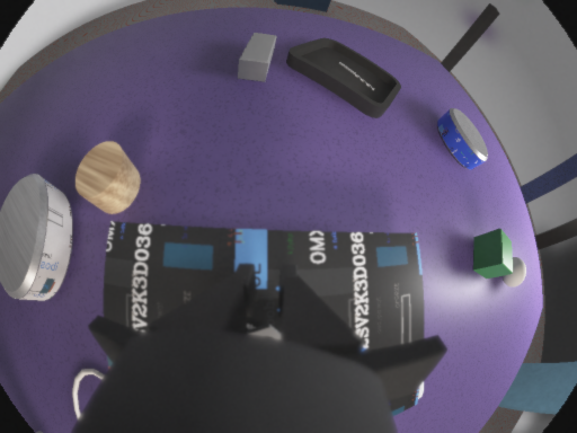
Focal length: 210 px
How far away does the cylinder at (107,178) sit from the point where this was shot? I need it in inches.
3.1 inches

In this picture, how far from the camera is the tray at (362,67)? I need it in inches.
8.3 inches

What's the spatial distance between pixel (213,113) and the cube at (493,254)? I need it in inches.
11.1 inches

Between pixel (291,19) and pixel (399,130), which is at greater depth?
Pixel (291,19)

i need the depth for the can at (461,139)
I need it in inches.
6.8 inches

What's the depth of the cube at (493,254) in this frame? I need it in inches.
5.1 inches

